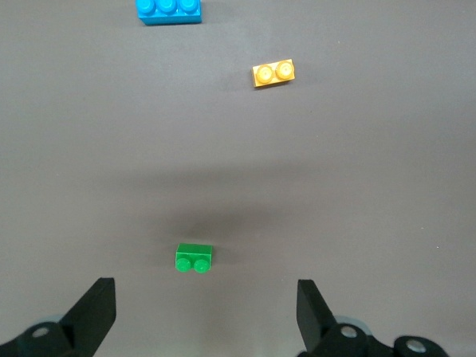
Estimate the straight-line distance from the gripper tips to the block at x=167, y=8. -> Around 0.424m, I'd say.
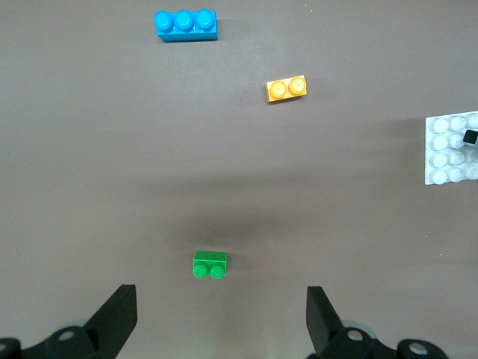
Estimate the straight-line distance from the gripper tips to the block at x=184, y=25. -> Around 0.418m, I'd say.
